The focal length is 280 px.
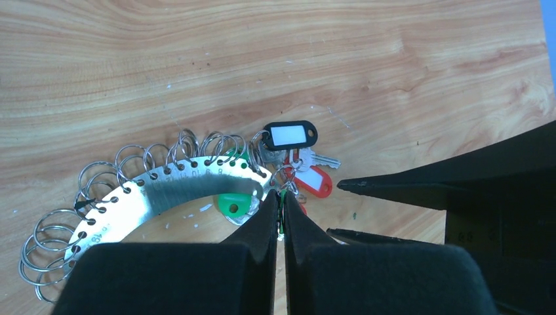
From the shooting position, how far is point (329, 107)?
0.797 feet

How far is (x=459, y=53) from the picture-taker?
1.107 ft

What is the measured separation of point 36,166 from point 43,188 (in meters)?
0.012

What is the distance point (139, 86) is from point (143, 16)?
0.045 meters

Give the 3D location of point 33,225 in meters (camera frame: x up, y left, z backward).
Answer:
(-0.035, 0.133, -0.149)

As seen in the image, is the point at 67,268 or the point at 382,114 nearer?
the point at 67,268

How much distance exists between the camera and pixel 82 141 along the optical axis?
0.160m

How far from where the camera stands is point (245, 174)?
188 millimetres

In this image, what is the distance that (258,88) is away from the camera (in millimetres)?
212

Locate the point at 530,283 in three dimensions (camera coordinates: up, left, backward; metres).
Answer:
(-0.046, -0.093, -0.105)

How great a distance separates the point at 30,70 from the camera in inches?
5.91

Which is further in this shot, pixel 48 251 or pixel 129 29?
pixel 129 29

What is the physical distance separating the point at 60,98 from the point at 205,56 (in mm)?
88

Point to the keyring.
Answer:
[177, 188]

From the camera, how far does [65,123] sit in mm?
157

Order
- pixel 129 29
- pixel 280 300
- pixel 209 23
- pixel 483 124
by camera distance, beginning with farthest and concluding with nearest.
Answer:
pixel 483 124 > pixel 209 23 > pixel 129 29 > pixel 280 300

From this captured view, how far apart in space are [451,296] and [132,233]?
0.591ft

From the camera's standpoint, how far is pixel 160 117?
0.180 metres
